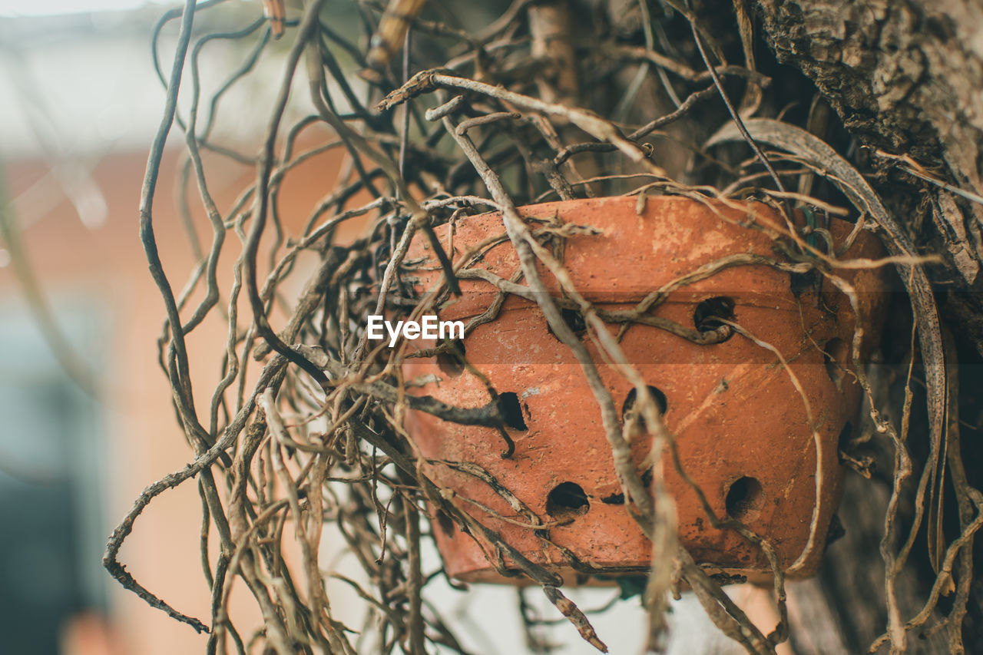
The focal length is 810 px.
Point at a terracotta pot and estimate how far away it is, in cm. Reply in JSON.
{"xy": [691, 382], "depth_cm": 26.6}
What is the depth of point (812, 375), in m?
0.276
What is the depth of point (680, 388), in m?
0.266
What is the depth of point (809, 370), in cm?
27.5
